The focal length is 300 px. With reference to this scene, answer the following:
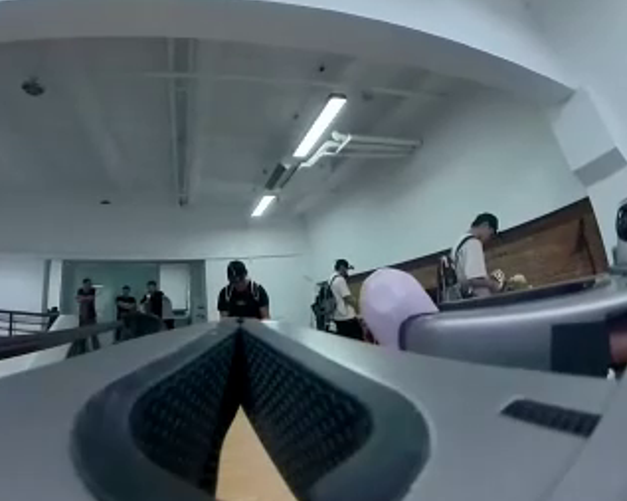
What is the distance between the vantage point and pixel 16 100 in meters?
1.939

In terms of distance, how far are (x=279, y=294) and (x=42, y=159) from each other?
4.936 m

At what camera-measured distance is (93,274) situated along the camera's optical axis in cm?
488.0

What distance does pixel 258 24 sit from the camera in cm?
89.8

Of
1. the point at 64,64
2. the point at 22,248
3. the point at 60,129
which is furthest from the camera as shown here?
the point at 22,248

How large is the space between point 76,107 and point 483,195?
15.263 feet

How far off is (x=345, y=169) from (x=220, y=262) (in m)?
2.930

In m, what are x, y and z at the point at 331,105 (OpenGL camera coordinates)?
(0.214, 1.336, -2.628)

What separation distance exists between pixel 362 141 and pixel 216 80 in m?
1.774

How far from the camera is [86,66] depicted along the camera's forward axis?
193.8cm

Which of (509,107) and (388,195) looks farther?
(388,195)

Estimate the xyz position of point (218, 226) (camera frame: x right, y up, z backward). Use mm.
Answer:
(-1869, 436, -5747)

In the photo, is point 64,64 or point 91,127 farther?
point 91,127

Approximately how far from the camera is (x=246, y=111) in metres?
3.240

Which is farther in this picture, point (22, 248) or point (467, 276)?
point (22, 248)

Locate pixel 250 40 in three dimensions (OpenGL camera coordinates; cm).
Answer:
(-21.5, 81.7, -96.3)

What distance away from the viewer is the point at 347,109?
3.279 meters

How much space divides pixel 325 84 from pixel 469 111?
166.9 centimetres

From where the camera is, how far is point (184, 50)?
6.936 feet

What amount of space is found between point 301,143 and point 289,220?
3.287 meters

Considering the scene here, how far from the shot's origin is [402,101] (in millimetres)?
3314

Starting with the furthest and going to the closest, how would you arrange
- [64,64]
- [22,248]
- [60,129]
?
[22,248], [60,129], [64,64]

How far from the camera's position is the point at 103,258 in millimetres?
4702
